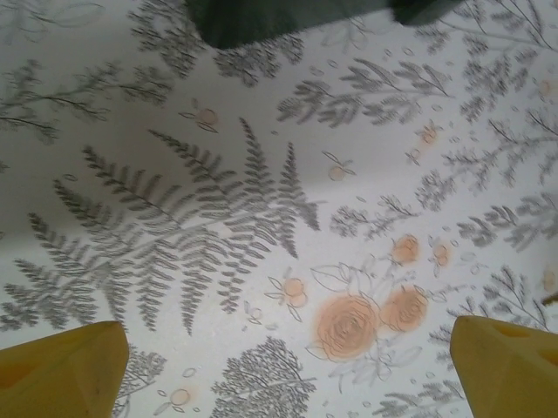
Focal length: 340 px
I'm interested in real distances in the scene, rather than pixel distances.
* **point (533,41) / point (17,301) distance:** 32.4 centimetres
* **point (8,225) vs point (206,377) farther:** point (206,377)
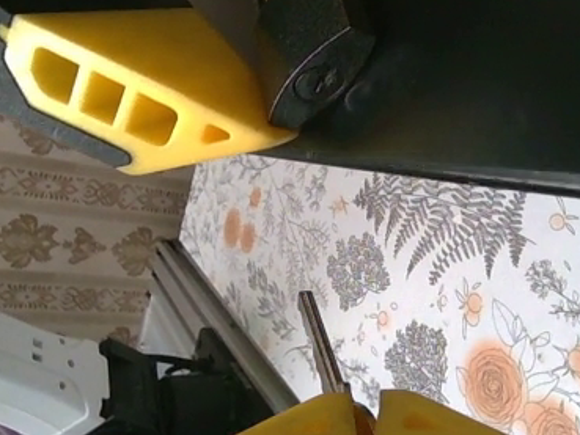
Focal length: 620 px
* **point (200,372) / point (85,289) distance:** 30.8 centimetres
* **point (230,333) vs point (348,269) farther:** point (230,333)
